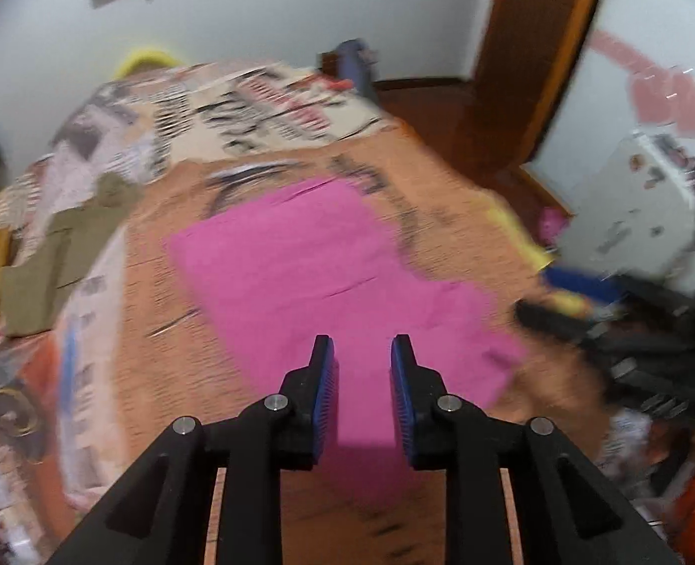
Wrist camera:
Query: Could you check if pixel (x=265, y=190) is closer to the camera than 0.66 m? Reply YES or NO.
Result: YES
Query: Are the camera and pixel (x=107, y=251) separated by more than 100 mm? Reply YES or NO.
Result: YES
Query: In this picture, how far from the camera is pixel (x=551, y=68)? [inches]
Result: 45.7 in
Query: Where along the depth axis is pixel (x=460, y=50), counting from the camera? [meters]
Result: 1.621 m
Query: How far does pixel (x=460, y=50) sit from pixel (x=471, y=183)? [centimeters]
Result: 132.7 cm
